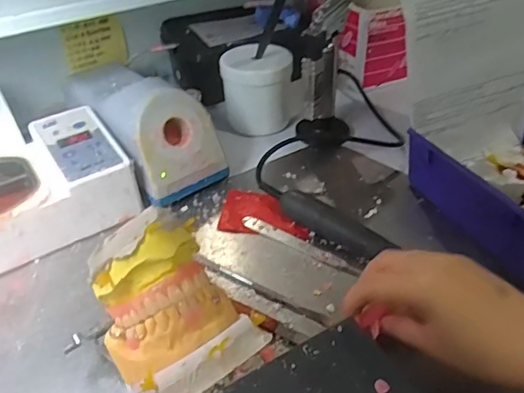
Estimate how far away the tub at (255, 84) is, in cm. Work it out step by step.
Edge pixels: (255, 43), (255, 136)
Physical size ≈ 10.5 cm
Size in the image = 136 − 43 = 93 px
Focal length ≈ 490 px
Depth = focal length × physical size / size in the image = 490 × 10.5 / 93 = 55.3 cm
